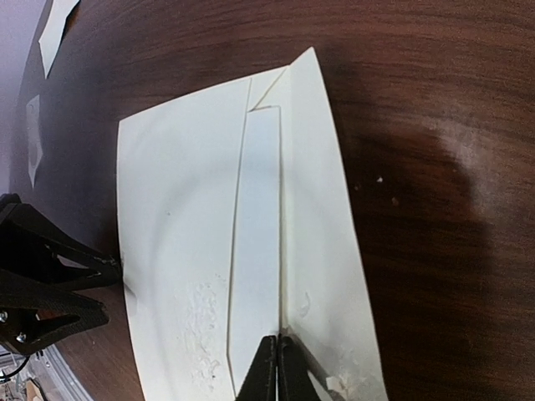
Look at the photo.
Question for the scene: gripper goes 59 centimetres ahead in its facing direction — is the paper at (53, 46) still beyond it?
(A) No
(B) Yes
A
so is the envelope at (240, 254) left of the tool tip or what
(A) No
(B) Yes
B
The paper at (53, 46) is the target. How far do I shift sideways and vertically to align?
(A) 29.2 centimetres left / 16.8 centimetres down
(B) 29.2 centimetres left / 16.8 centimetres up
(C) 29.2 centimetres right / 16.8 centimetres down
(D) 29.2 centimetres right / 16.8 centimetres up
B
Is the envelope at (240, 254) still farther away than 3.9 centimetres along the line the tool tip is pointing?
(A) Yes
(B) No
B
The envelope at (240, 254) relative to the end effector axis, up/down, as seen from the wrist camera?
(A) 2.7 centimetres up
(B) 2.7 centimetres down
A
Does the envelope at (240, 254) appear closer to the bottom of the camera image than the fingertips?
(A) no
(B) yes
A
